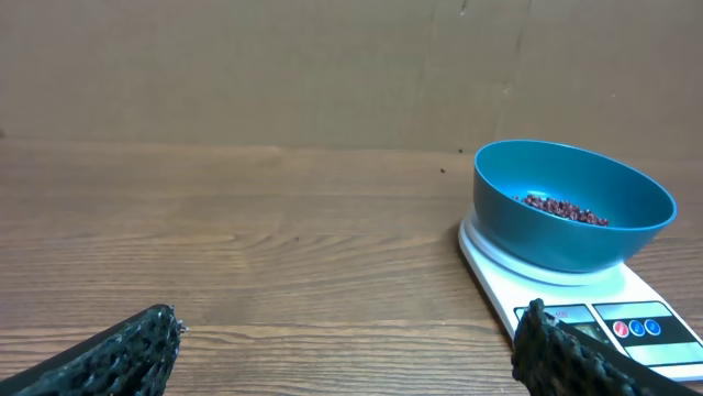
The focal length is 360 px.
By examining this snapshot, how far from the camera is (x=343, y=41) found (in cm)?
53.2

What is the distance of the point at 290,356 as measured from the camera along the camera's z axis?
268 millimetres

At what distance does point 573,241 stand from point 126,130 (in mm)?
635

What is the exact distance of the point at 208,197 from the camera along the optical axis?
45.4cm

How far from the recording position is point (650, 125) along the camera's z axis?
64.2cm

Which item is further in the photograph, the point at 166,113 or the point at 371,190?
the point at 166,113

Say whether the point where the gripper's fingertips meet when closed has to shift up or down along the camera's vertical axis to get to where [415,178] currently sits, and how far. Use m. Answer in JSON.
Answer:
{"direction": "up", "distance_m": 0.064}

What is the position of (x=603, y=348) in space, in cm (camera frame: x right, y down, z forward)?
(5.0, 3.0, 7.1)

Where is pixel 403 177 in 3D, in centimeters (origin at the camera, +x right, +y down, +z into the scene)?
(7.5, -3.2, 53.3)

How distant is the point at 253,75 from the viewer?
1.796ft

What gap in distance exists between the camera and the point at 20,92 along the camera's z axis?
536mm

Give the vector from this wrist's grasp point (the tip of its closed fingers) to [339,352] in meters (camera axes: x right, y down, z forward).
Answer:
(-0.009, 0.084, 0.179)

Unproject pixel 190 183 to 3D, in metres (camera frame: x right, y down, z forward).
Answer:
(-0.220, -0.021, 0.482)

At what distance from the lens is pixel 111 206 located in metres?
0.424

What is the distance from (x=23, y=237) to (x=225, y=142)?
0.298 metres

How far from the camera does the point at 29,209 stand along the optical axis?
0.407 metres

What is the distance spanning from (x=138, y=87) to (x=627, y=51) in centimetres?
77.5

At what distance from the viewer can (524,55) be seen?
1.841ft

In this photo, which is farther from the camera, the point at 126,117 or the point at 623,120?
the point at 623,120

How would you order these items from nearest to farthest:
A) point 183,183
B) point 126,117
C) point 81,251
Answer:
point 81,251, point 183,183, point 126,117

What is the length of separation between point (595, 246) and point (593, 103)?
0.455 meters

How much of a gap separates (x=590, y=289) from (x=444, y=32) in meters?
0.405

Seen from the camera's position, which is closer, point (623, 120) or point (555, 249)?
point (555, 249)

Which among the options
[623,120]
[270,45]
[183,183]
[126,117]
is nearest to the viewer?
[183,183]

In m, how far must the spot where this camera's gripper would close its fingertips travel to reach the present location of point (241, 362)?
0.205

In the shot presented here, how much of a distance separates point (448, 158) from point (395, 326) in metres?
0.372

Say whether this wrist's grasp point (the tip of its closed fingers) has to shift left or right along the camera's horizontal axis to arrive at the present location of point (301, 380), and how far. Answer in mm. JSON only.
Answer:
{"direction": "left", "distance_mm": 36}
